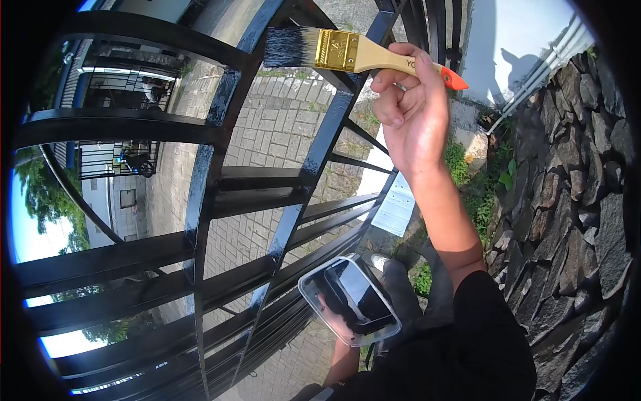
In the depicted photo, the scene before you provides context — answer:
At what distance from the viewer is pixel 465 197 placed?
3.460ft

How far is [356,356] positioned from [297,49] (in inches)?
19.90

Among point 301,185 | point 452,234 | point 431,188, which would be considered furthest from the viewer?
point 301,185

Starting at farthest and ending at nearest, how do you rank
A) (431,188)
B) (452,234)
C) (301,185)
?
(301,185) → (452,234) → (431,188)

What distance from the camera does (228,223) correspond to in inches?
81.75

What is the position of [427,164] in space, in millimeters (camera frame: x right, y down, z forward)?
(95, -38, 174)

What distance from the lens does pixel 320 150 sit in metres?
0.34

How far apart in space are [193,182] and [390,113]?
210 millimetres

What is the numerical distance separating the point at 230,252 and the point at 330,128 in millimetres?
2243

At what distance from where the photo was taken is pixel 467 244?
9.70 inches

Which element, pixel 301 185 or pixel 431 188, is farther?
pixel 301 185

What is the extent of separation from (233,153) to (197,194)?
2070 mm

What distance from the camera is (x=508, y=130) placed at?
34.50 inches

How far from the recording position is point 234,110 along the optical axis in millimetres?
156

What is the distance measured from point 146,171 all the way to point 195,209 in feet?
17.41

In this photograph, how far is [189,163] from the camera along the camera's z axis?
2.54 meters

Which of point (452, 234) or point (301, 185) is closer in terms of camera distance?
point (452, 234)

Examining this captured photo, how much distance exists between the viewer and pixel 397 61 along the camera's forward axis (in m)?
0.13

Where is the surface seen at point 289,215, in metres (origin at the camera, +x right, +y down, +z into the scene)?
(-0.067, 0.020, 0.377)

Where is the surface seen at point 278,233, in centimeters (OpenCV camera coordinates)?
(-9.3, 5.5, 39.5)

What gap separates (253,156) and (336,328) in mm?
1781

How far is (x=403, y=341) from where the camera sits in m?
0.43
